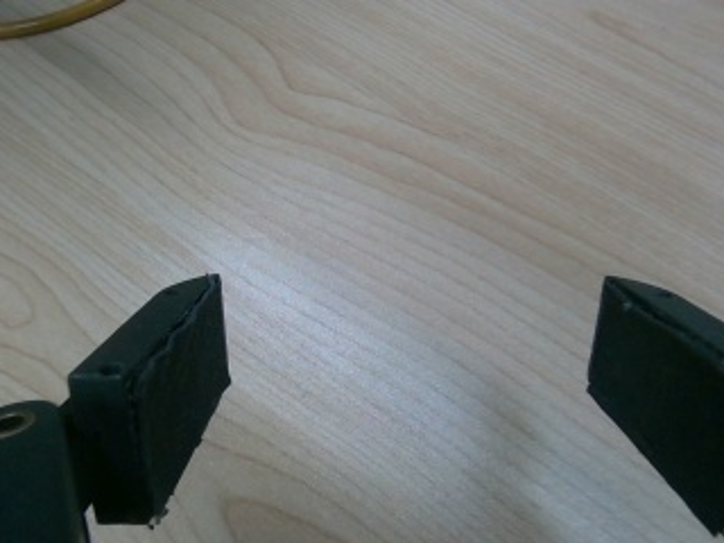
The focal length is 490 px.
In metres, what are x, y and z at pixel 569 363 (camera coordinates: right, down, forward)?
(0.060, 0.026, 0.141)

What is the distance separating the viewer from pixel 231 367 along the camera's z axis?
0.466ft

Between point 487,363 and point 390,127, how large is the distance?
9.0 cm

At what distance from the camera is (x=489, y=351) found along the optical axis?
0.468ft

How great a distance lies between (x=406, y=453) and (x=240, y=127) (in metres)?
0.125

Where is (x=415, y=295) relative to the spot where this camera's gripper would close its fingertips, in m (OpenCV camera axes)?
(0.007, 0.001, 0.038)

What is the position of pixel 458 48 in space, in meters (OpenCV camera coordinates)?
(0.038, -0.089, 0.194)

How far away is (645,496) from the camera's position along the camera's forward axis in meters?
0.126

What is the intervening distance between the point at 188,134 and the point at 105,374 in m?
0.135

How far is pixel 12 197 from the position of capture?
16.8 cm

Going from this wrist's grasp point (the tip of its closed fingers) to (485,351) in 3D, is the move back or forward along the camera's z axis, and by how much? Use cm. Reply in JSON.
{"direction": "forward", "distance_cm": 3.0}

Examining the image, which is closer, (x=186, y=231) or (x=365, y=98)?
(x=186, y=231)

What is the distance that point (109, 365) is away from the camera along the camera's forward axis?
0.210 ft

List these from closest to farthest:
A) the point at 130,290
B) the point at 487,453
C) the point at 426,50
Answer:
the point at 487,453
the point at 130,290
the point at 426,50

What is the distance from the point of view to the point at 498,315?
5.79 inches

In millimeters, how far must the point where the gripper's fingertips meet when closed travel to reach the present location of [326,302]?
43

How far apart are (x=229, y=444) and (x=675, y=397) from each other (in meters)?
0.106

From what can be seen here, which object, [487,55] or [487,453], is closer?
[487,453]

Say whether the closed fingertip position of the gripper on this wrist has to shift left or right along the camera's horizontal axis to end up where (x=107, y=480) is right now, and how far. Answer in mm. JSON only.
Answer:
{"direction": "left", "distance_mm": 43}

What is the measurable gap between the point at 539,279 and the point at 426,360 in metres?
0.045

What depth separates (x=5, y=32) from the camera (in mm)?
200

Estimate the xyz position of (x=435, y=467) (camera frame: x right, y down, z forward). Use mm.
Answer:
(20, 52, 130)

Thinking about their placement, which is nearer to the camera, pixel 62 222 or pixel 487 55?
pixel 62 222

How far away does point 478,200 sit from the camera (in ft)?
0.540

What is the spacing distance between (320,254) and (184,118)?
0.077m

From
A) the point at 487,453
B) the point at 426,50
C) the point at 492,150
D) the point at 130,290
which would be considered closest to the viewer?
the point at 487,453

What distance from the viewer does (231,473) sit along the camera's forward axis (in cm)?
13.0
